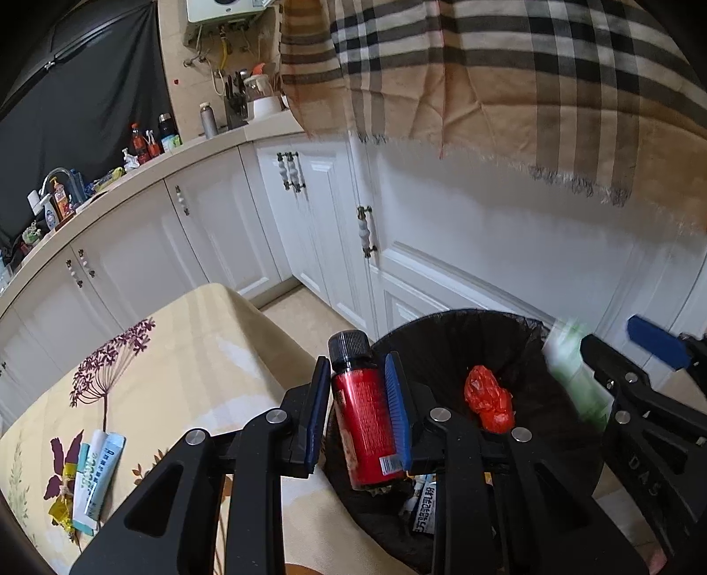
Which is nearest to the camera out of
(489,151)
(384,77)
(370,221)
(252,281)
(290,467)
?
(290,467)

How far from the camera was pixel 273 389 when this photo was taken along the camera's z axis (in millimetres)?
175

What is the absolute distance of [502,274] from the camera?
0.36m

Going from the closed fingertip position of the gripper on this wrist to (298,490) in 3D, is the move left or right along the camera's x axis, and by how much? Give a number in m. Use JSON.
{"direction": "left", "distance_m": 0.031}

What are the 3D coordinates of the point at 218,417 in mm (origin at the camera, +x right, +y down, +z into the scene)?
(-94, 82, 154)

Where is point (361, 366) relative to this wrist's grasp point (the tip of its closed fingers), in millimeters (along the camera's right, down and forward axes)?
(2, -5, -17)

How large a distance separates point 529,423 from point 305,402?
30.0 cm

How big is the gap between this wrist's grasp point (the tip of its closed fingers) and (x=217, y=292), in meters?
0.21

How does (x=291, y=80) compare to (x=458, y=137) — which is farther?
(x=291, y=80)

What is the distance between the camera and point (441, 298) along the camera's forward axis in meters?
0.49

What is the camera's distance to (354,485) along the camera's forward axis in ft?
0.28

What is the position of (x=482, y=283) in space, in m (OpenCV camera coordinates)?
(0.199, -0.022, 0.398)

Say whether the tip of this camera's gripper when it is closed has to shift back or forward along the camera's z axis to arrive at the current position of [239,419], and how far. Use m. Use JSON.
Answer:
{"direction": "forward", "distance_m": 0.022}

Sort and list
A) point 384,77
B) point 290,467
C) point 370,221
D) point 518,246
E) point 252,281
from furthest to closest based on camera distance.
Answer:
point 252,281 → point 370,221 → point 518,246 → point 384,77 → point 290,467

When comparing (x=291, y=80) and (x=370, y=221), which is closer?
(x=291, y=80)

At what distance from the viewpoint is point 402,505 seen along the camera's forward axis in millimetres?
230

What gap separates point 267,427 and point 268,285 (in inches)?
46.19

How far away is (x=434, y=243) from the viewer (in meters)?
0.44

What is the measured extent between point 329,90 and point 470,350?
44.9 centimetres

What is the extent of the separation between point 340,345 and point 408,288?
1.496ft

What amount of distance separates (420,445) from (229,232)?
1.05 meters

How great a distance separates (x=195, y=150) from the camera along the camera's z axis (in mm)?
695

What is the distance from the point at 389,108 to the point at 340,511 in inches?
15.45

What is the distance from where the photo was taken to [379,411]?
0.324ft

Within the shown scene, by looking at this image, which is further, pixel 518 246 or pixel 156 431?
pixel 518 246

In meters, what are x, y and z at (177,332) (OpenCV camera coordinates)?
(-0.182, 0.036, 0.229)

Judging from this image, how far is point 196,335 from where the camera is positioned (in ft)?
0.72
